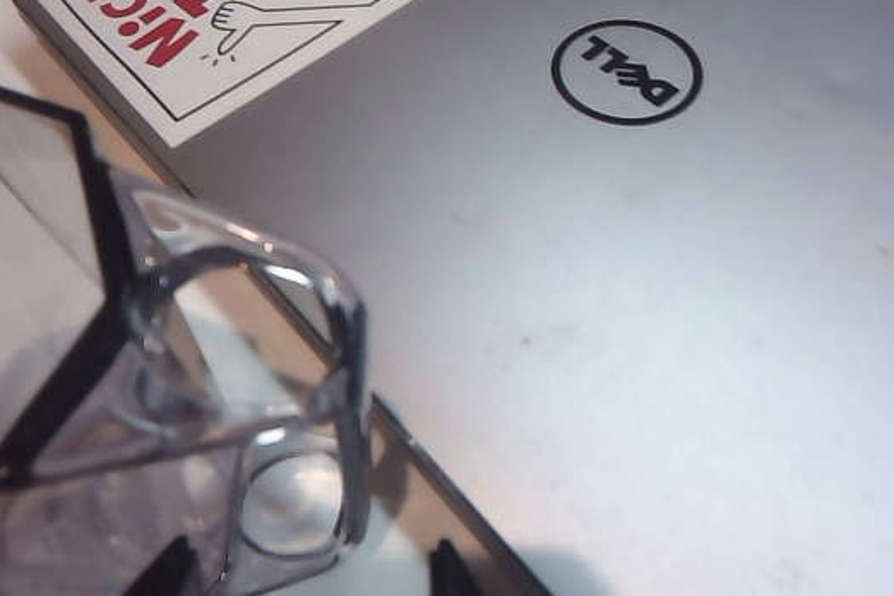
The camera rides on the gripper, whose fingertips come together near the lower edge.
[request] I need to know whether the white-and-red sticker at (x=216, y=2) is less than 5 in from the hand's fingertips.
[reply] nope
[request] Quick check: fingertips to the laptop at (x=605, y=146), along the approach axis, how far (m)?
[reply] roughly 0.128 m
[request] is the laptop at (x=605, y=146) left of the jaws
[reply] nope
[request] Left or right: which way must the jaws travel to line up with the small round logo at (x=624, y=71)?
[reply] right
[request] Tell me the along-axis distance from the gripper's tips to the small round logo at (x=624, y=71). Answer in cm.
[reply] roughly 15.1 cm
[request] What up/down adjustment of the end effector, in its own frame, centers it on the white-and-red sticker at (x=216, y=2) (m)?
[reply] 0.024 m up
